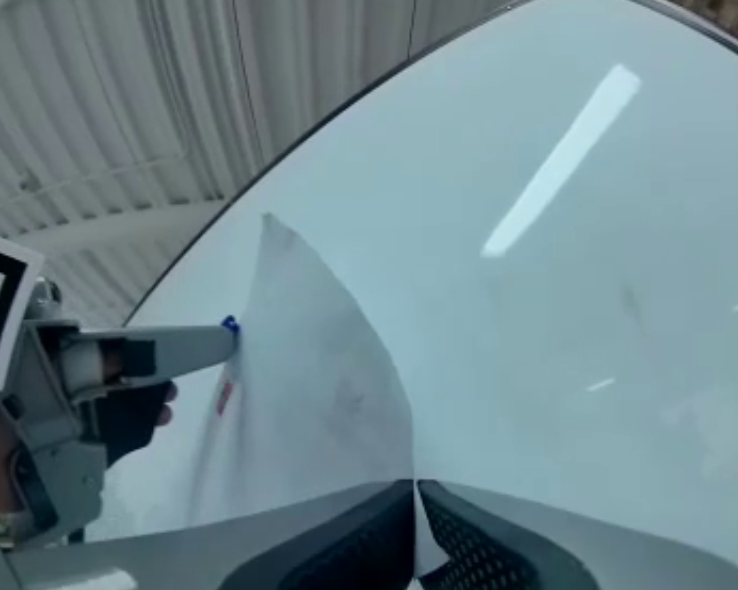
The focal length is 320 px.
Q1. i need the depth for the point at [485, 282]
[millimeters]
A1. ~177 millimeters

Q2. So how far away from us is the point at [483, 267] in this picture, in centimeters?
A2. ~18 centimeters

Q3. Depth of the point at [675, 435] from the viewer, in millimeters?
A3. ~90 millimeters

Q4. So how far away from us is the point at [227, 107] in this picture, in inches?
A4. ~54 inches

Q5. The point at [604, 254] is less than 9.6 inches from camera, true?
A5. yes

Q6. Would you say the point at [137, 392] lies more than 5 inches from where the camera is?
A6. yes

